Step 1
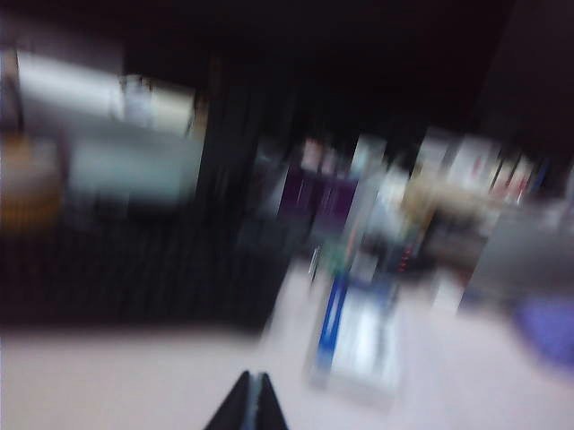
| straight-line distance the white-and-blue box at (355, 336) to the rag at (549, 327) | 0.32 m |
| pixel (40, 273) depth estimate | 0.44 m |
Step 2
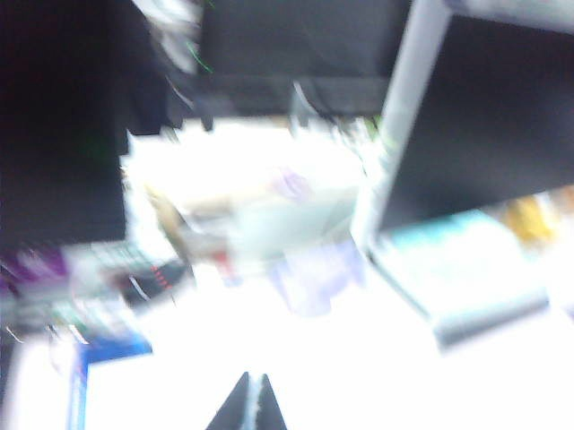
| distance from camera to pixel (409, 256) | 0.66 m |
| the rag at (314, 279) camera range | 0.73 m |
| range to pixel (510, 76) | 0.45 m |
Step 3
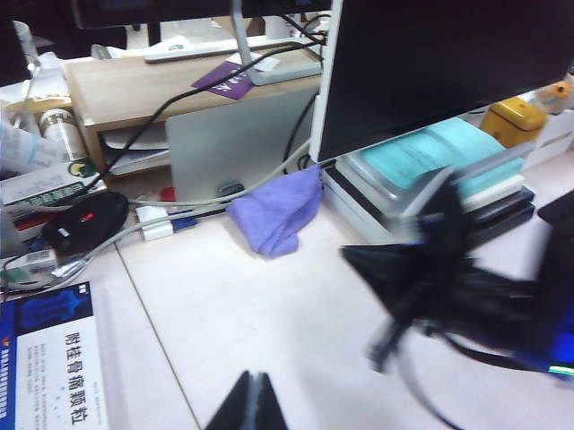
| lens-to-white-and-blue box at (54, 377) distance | 0.41 m |
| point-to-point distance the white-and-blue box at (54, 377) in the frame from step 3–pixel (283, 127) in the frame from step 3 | 0.43 m |
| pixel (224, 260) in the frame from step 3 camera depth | 0.57 m |
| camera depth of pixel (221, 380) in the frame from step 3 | 0.44 m |
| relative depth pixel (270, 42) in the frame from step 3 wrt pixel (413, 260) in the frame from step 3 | 0.46 m |
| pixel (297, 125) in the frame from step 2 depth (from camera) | 0.83 m |
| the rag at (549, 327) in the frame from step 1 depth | 0.61 m |
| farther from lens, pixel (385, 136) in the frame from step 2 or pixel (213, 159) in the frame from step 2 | pixel (213, 159) in the frame from step 2 |
